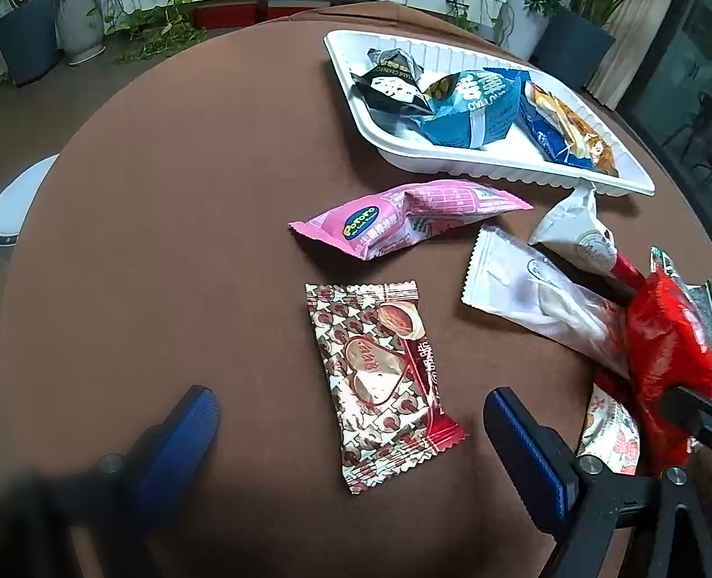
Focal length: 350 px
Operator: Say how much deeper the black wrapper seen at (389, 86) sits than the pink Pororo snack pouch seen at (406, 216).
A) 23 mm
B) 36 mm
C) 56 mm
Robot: B
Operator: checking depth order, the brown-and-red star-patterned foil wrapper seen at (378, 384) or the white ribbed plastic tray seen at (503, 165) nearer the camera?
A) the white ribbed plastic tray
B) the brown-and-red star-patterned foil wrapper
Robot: B
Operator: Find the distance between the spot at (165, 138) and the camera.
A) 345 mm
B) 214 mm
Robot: B
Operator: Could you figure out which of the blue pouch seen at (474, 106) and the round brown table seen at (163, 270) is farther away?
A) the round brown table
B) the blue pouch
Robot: B
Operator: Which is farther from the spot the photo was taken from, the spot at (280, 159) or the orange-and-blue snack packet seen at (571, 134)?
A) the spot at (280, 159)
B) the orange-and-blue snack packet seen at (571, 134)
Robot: B
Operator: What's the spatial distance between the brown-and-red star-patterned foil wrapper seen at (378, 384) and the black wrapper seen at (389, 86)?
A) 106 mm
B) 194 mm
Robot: B
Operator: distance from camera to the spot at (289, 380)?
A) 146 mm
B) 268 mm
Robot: A
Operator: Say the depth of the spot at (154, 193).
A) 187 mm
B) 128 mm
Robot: A
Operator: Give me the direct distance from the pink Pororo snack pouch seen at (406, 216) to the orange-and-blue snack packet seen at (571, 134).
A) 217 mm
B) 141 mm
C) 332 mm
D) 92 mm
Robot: A
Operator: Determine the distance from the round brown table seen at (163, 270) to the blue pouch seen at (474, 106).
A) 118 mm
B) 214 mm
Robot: B
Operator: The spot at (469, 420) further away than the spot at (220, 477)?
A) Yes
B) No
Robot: A
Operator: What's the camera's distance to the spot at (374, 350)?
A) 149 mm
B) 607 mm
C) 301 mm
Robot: A
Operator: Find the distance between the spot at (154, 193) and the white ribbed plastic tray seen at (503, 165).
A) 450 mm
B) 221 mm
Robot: B
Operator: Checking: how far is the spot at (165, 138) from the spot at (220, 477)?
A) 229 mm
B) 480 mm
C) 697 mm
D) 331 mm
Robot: A
